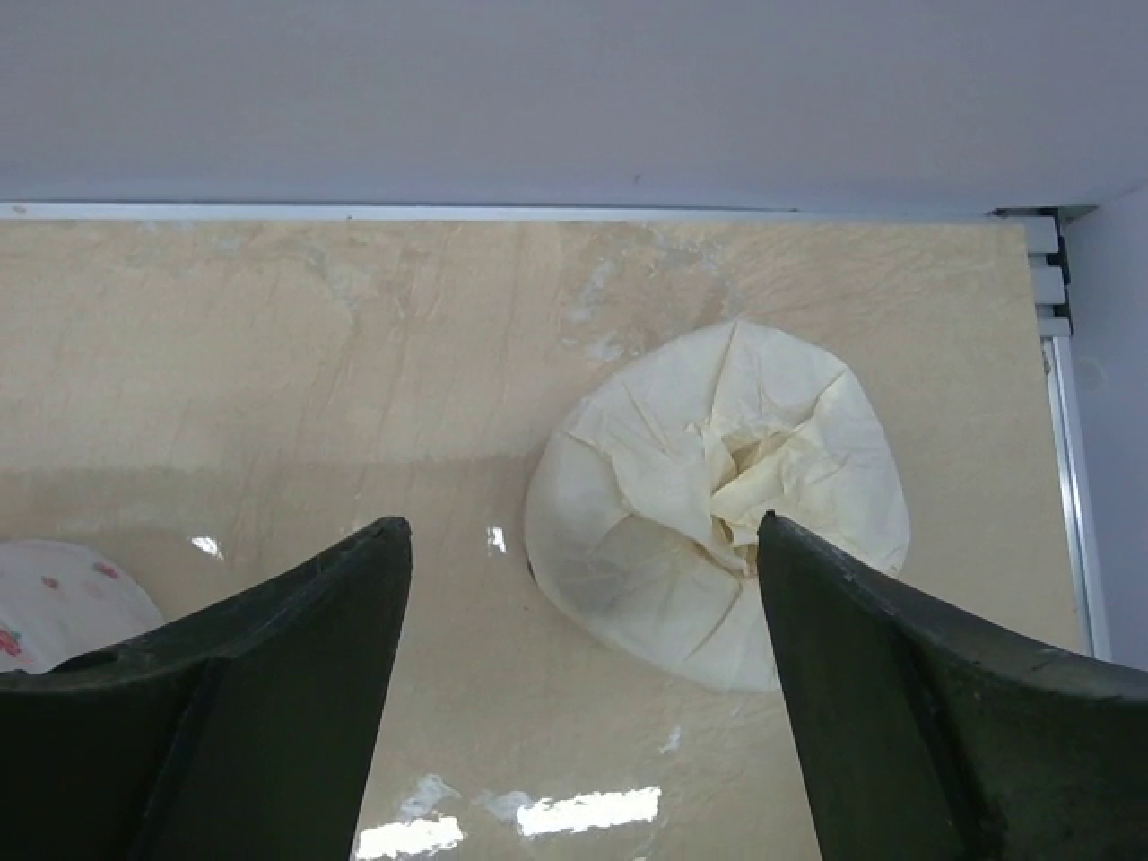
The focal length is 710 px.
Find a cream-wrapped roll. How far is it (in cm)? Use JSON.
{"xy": [739, 422], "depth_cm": 20.4}
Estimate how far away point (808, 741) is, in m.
0.11
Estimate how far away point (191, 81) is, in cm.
23.0
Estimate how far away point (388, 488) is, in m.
0.30
